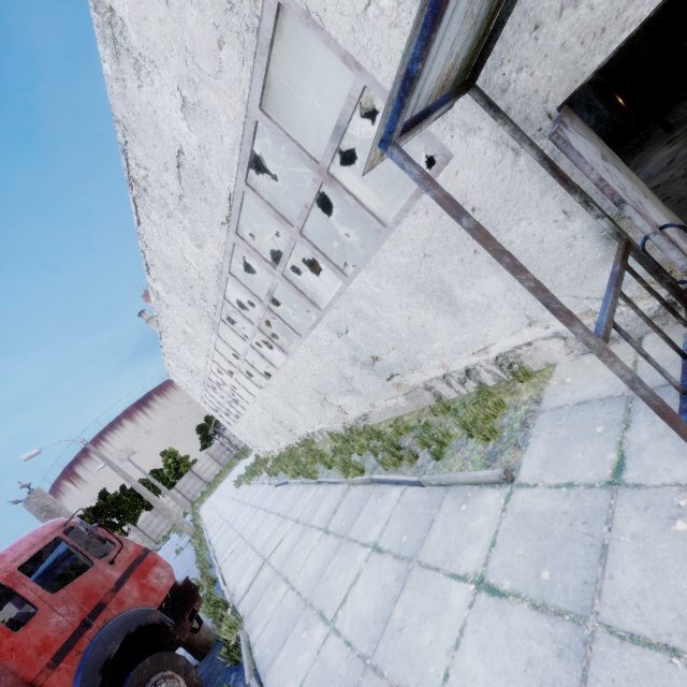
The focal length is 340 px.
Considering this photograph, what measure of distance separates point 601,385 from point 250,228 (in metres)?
11.6

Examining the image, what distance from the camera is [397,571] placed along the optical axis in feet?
13.0

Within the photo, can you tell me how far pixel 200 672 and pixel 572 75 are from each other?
32.4 ft

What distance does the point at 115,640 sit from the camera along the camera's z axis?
4719 mm

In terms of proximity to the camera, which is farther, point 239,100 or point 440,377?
point 440,377

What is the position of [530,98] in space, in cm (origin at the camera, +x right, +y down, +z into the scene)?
(154, -202, 282)

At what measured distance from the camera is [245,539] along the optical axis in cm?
1075

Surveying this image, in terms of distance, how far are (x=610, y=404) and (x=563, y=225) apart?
1.77 metres

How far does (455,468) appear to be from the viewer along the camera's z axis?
4.53m

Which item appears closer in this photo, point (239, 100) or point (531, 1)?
point (531, 1)

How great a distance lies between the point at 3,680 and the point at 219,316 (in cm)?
760

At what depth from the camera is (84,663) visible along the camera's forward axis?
430 centimetres

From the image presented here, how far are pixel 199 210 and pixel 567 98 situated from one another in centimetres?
618

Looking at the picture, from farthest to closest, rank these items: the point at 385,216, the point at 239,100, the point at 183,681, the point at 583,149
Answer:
the point at 385,216, the point at 183,681, the point at 239,100, the point at 583,149

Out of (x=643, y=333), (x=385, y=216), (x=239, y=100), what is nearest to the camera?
(x=643, y=333)

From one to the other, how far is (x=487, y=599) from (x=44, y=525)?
6393 mm

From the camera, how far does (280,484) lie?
472 inches

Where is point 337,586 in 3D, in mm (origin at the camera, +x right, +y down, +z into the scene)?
(-81, 3326, 4699)

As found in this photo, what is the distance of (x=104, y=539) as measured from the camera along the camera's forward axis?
17.4ft

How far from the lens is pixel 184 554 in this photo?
63.7 feet

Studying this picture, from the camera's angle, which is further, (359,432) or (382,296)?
(359,432)

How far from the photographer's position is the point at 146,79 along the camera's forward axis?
5.17 metres

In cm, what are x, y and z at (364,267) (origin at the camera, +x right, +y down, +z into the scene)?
(32, -115, 522)
